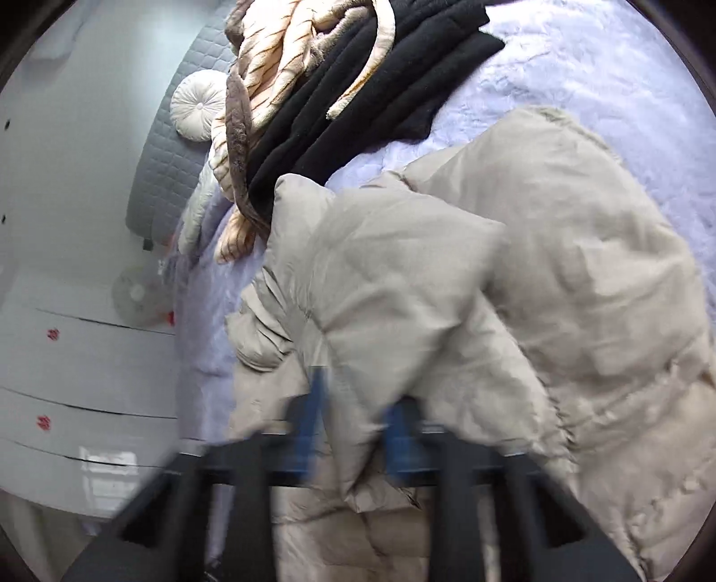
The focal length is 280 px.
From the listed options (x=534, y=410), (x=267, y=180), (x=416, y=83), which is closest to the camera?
(x=534, y=410)

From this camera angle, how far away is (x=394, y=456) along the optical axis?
2.74 inches

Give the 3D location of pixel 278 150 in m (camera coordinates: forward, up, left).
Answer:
(0.286, 0.184, 0.088)

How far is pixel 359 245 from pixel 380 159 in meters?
0.175

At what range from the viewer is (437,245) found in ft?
0.310

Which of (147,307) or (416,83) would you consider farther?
(147,307)

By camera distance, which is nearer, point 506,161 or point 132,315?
point 506,161

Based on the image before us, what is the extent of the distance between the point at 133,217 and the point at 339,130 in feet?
5.822

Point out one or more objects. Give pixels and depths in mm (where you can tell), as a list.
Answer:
- round white cushion [196, 105]: 861 mm
- grey quilted headboard [165, 157]: 1043 mm
- jacket [514, 291]

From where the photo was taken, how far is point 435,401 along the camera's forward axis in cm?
10.1

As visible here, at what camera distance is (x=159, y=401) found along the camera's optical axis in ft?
5.087

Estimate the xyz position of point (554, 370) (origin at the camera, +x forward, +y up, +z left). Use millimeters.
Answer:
(78, -24, -73)

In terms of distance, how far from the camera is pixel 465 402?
0.092 m

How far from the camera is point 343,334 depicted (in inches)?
4.66

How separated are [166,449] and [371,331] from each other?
6.730ft

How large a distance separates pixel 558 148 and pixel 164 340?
7.899 feet

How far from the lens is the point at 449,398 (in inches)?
3.82

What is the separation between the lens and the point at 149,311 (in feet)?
5.835
